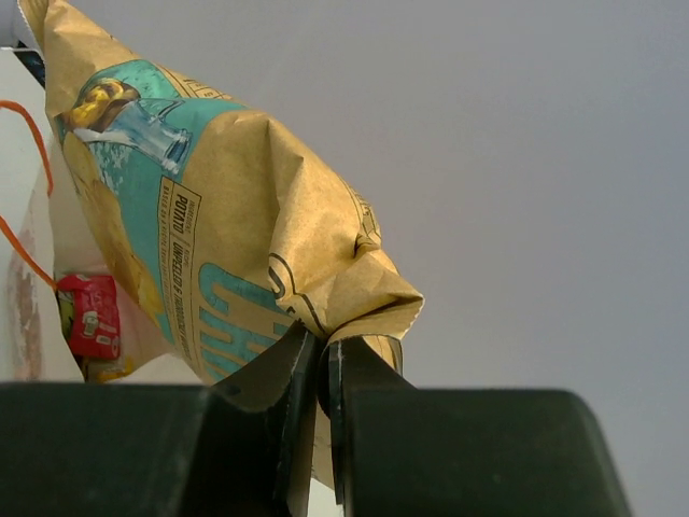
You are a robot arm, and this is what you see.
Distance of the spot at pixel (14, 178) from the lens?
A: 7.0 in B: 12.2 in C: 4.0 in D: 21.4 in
D

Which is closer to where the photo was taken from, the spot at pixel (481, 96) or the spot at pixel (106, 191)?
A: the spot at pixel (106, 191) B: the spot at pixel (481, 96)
A

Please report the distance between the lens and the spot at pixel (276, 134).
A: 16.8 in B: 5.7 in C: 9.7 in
B

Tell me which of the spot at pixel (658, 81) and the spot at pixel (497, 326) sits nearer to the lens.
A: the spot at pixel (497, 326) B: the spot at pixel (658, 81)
B

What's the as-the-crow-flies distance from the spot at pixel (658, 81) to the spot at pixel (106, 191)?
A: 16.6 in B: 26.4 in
A

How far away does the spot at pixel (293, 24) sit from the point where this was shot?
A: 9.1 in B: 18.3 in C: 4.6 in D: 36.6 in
B

